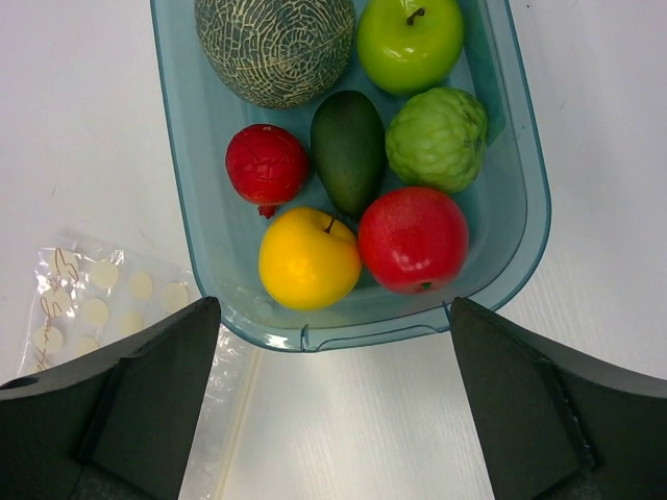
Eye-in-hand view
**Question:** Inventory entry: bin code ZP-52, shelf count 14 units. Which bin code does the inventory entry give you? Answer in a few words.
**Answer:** ZP-52

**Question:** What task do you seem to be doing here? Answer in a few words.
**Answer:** Picking or placing fruit in a bin

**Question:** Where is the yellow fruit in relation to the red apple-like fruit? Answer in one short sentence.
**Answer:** The yellow fruit is next to the red apple-like fruit.

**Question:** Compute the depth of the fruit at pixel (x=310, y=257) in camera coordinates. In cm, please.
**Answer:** 28.4 centimetres

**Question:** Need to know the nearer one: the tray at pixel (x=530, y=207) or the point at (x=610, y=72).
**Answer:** the tray at pixel (x=530, y=207)

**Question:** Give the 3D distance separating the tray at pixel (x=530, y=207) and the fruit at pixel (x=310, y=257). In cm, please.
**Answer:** 14.7 centimetres

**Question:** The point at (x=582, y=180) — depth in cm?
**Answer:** 31.9 centimetres

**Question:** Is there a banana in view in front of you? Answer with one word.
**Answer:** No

